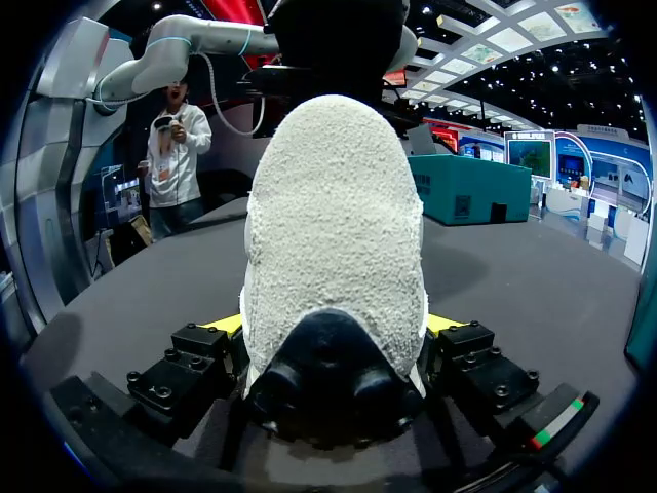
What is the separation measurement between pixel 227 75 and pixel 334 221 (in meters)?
4.396

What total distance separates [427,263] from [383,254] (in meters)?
0.206

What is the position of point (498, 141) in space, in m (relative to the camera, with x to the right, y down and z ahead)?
(5.211, -3.000, 4.920)

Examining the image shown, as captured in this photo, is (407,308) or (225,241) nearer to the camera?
(407,308)

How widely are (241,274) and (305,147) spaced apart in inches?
8.08

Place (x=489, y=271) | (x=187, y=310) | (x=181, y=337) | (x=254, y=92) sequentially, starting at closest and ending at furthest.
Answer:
(x=181, y=337)
(x=254, y=92)
(x=187, y=310)
(x=489, y=271)

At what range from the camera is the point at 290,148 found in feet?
0.230

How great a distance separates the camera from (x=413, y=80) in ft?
15.593

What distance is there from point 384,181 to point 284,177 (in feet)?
0.110

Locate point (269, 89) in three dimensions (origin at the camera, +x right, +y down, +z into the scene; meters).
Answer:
(-0.044, -0.101, 0.121)

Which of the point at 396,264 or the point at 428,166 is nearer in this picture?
the point at 396,264

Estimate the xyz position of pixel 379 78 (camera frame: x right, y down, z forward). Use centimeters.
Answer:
(3.0, -10.3, 11.3)

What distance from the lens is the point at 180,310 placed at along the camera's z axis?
0.159m

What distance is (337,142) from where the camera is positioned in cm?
7.0

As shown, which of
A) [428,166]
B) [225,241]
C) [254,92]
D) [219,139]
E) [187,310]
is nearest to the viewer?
[254,92]

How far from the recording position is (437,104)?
525.9 cm

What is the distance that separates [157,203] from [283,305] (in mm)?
1465

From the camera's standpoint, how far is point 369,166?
70 mm

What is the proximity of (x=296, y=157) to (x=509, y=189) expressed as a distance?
527 mm

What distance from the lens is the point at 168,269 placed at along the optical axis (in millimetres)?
241

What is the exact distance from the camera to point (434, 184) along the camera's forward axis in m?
0.425

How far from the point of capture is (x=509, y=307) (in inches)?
5.55

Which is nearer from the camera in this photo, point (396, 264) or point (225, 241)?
point (396, 264)
